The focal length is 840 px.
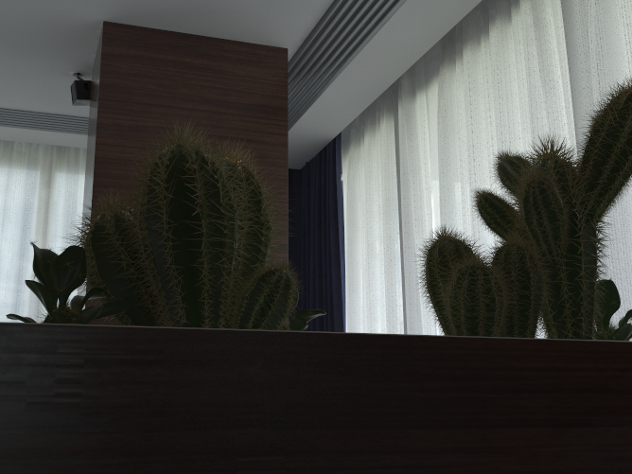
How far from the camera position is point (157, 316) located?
25.2 inches

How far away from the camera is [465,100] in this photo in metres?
3.51

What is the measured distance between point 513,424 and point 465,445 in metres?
0.04

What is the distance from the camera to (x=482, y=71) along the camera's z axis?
11.5ft

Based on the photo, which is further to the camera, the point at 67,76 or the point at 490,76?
the point at 67,76

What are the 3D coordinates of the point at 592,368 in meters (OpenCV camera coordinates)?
(0.22, 0.10, 0.66)

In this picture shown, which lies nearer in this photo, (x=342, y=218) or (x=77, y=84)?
(x=77, y=84)

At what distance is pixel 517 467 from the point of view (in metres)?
0.62

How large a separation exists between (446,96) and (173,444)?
3.30 meters

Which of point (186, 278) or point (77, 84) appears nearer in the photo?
point (186, 278)

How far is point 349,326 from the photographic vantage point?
14.9ft

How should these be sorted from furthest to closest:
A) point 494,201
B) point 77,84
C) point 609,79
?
1. point 77,84
2. point 609,79
3. point 494,201

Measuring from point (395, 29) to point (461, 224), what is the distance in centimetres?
88

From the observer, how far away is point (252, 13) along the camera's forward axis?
3357 millimetres

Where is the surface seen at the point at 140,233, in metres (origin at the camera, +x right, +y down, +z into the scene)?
(-0.13, 0.00, 0.61)

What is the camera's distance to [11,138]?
4744 millimetres

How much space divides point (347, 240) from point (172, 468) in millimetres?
4102

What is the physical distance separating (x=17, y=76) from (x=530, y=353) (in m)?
3.74

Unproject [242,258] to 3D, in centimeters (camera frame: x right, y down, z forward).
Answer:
(-6, 2, 67)

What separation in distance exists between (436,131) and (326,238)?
1.19 meters

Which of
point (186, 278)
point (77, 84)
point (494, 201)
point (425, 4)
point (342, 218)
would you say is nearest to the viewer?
point (186, 278)

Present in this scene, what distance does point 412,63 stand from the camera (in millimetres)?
3829

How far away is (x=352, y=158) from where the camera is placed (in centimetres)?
471
